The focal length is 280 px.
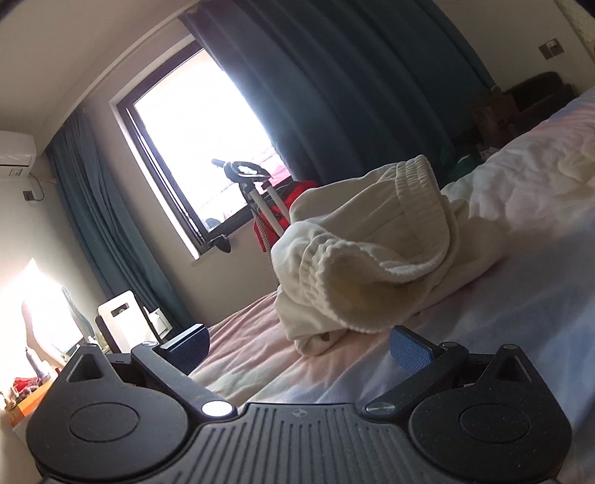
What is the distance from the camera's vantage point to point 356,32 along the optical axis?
4.407 ft

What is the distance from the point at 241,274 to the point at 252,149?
78.4 centimetres

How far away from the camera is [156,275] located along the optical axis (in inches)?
64.60

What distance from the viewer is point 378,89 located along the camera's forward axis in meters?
1.387

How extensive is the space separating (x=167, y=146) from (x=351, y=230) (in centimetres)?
188.5

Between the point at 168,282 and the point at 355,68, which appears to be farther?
the point at 168,282

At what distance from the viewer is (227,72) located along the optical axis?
144.8 centimetres

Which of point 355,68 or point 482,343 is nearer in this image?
point 482,343

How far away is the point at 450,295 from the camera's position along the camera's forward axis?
0.727 ft

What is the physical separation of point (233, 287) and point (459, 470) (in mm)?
1726

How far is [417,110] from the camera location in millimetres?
1389

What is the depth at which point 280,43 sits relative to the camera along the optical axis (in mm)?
1389

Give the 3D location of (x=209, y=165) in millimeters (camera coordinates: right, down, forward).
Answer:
(-580, -512, 1745)

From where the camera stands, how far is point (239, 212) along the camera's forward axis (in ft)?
5.509

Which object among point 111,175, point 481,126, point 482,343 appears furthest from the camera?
point 111,175

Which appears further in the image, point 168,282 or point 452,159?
point 168,282

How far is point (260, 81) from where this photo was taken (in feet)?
4.712

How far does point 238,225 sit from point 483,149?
5.162 ft

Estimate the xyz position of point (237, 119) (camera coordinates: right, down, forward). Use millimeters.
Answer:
(-385, -790, 1659)

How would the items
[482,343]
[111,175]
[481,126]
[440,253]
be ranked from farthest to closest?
[111,175] > [481,126] > [440,253] > [482,343]

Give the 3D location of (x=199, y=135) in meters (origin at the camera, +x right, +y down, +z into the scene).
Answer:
(-0.655, -0.721, 1.710)

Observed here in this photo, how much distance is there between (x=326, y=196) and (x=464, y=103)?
162.6cm

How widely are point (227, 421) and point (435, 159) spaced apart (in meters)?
1.669
